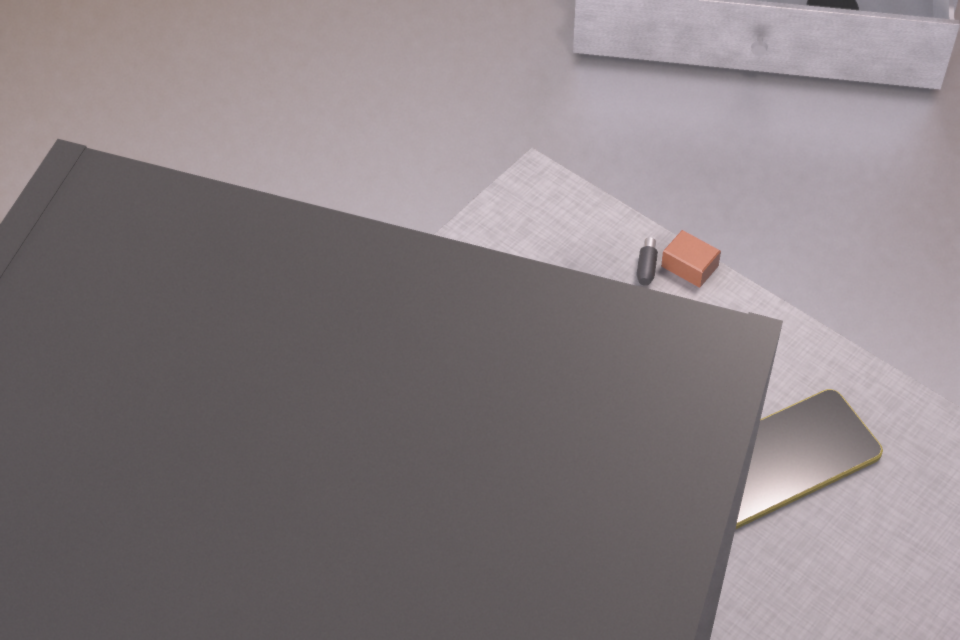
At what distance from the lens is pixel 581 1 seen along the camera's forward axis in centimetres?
268.0

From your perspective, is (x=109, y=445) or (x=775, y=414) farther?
(x=775, y=414)

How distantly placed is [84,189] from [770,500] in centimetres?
75.8

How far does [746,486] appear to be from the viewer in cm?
130.4

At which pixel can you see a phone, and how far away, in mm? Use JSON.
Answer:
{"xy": [805, 453], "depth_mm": 1322}

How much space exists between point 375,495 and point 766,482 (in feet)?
2.514

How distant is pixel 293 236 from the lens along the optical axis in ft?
2.188

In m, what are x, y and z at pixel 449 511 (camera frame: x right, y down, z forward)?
(-0.011, 0.070, 0.587)

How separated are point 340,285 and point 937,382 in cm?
186.9

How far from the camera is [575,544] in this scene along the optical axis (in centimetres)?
57.9

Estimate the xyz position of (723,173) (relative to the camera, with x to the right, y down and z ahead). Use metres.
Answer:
(0.395, -0.238, 2.622)

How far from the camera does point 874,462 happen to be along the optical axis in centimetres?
132.3

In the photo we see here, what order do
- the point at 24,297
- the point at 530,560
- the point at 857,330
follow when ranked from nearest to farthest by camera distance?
the point at 530,560, the point at 24,297, the point at 857,330

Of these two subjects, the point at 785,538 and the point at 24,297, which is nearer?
the point at 24,297

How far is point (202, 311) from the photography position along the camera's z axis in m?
0.644

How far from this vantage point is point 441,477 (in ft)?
1.956

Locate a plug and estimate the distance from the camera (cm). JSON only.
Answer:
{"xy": [647, 262], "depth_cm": 143.5}

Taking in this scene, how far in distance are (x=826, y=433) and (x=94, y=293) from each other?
82.0 centimetres

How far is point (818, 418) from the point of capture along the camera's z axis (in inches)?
52.85
